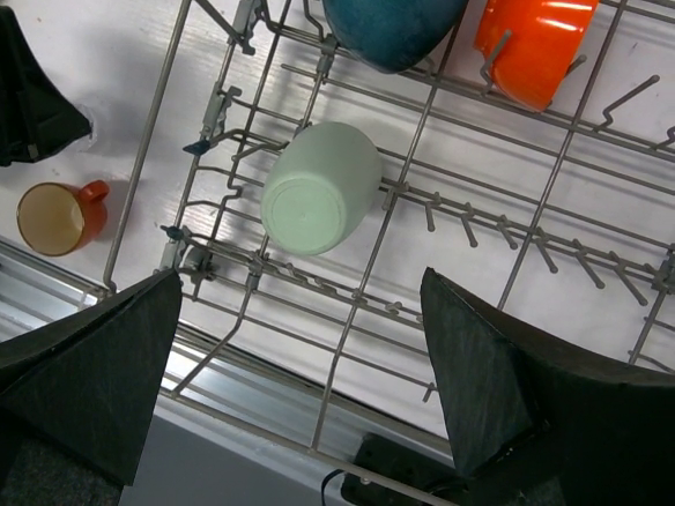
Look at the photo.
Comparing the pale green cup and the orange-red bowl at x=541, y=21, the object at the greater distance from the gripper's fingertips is the orange-red bowl.
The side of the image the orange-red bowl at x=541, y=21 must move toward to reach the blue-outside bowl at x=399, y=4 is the left.
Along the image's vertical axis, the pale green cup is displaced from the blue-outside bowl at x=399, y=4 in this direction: down.
